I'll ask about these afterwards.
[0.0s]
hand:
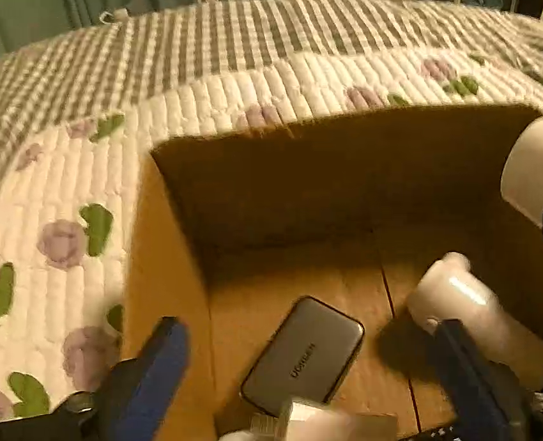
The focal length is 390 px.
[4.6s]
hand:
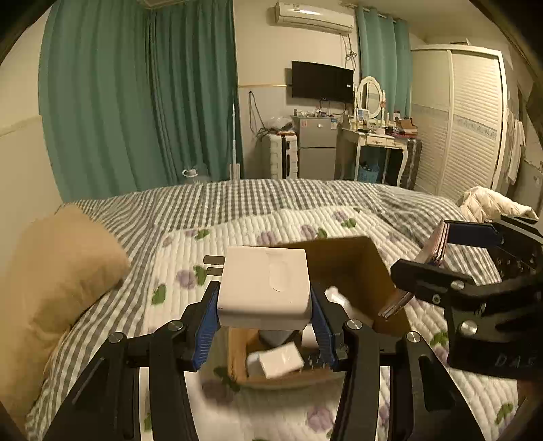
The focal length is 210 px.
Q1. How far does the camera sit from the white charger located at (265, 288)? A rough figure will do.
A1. 11 cm

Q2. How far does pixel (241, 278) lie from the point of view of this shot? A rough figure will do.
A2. 11 cm

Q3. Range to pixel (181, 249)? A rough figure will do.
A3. 44 cm

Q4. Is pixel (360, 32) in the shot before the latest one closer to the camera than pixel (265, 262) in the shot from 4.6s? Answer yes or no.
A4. no

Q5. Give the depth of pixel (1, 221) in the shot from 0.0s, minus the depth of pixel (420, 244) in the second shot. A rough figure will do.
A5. -8 cm

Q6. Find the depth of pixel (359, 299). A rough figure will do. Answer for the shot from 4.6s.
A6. 33 cm

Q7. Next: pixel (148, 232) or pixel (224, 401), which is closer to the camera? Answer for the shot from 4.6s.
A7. pixel (224, 401)

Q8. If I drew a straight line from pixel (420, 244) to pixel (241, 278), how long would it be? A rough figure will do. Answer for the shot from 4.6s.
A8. 41 cm

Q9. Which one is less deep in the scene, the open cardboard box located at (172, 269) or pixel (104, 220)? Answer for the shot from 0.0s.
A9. the open cardboard box located at (172, 269)

